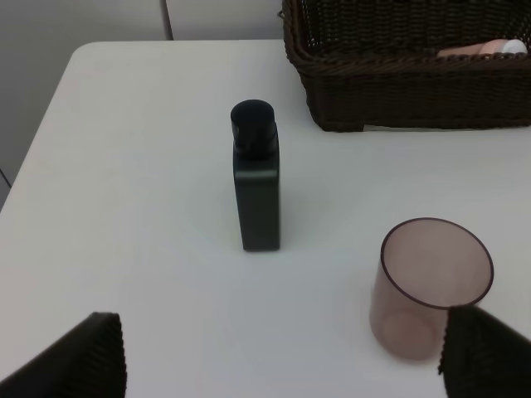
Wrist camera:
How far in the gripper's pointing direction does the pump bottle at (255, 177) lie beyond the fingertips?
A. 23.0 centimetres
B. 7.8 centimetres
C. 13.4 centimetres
A.

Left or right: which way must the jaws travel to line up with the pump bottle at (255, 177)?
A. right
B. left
B.

